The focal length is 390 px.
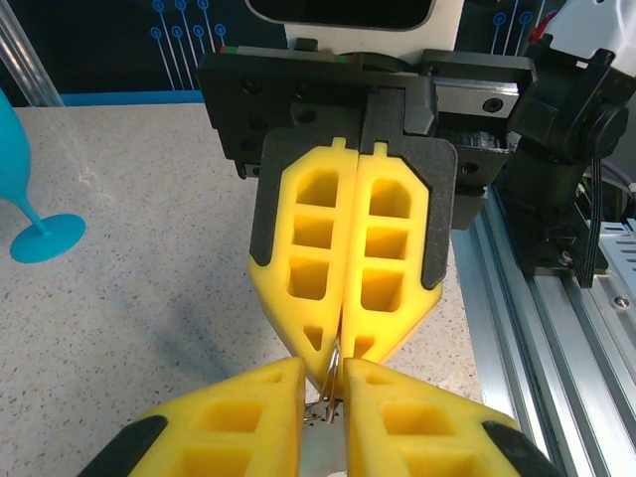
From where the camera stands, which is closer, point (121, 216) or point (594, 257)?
point (594, 257)

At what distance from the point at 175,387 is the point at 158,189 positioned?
0.859ft

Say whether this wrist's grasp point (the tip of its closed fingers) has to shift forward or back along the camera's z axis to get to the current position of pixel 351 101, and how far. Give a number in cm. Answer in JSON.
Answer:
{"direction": "forward", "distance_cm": 1.9}

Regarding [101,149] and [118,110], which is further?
[118,110]

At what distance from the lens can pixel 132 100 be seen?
0.693 m

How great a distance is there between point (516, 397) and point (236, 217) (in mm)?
304

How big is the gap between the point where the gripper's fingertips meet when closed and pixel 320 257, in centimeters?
3.0

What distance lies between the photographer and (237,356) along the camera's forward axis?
0.984 feet

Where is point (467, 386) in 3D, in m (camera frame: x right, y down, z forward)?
(0.105, 0.104, 0.269)

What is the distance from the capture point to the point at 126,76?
2.258 feet

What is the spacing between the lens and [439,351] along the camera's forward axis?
290 mm

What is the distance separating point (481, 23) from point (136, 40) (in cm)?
54.9

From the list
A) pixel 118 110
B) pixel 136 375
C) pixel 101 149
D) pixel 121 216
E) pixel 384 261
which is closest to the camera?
pixel 384 261

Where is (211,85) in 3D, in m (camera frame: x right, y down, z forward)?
(-0.032, -0.046, 0.115)

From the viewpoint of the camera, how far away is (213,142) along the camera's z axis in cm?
53.5

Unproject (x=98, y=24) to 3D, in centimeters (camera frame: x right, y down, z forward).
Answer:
(-36.1, -35.2, 63.0)

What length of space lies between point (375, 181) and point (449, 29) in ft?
0.161

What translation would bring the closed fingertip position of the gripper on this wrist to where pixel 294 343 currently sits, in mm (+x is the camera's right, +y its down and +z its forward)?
(-7, -8, 2)

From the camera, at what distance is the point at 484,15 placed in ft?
1.822

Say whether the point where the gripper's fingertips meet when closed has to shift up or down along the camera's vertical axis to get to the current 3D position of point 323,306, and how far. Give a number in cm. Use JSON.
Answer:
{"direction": "up", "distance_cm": 1.7}

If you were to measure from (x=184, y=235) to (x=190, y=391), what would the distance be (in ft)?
0.571

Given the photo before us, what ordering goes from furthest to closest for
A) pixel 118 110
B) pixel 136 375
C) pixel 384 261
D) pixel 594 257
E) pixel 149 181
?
pixel 118 110 → pixel 149 181 → pixel 594 257 → pixel 136 375 → pixel 384 261

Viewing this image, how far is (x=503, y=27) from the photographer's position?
1.847 ft

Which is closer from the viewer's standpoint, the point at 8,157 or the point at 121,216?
the point at 8,157

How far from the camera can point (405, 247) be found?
0.321 ft

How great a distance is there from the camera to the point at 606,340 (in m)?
0.285

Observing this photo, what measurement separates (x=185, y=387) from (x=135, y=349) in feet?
0.194
